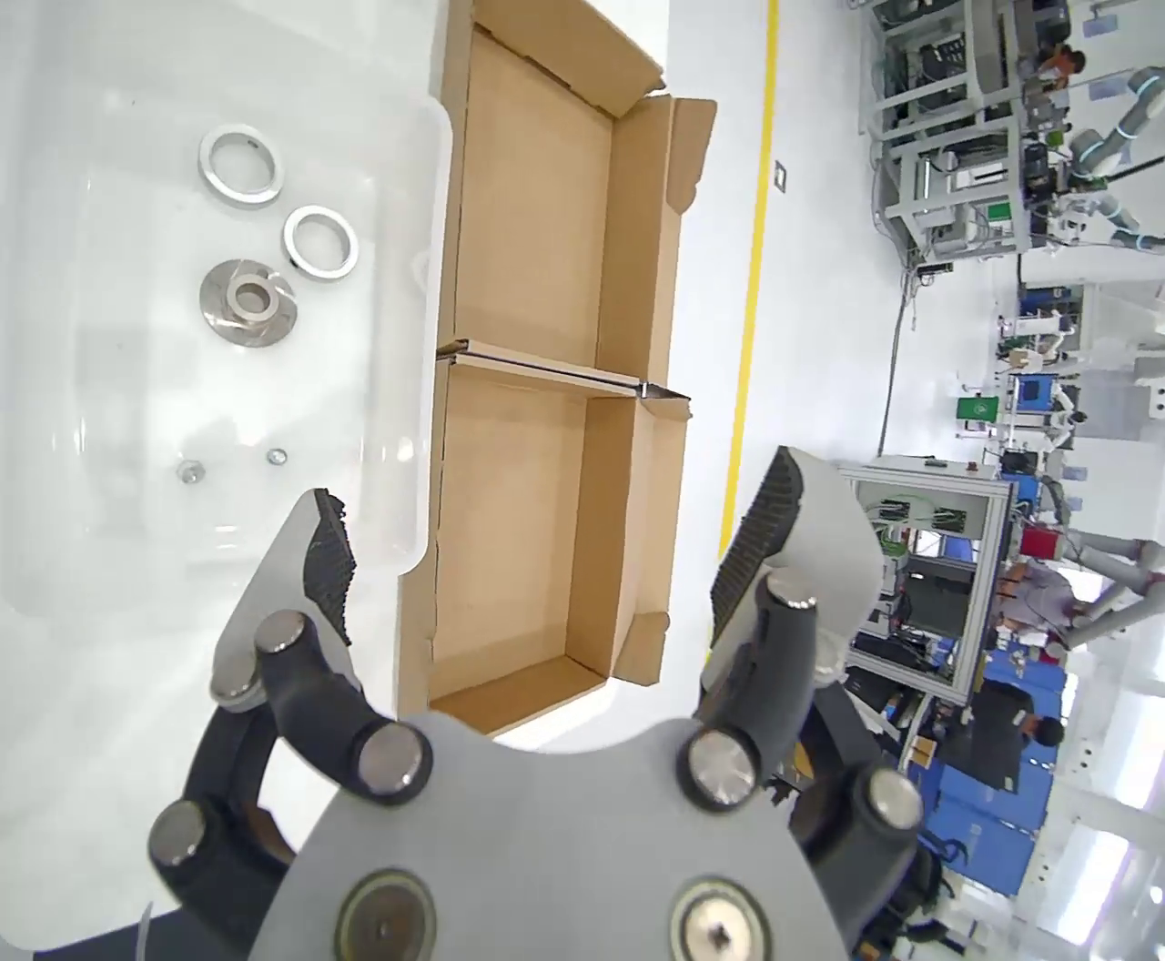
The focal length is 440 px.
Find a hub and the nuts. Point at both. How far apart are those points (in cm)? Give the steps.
Hub: at (248, 302), depth ~ 28.2 cm
Nuts: at (189, 470), depth ~ 28.4 cm
Gap across the image ~ 11.7 cm
Depth gap = 28.4 - 28.2 = 0.2 cm
Distance = sqrt(gap across the image**2 + depth gap**2) = sqrt(11.7**2 + 0.2**2) = 11.7 cm
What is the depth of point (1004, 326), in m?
5.727
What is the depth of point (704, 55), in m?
1.586
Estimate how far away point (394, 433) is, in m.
0.354
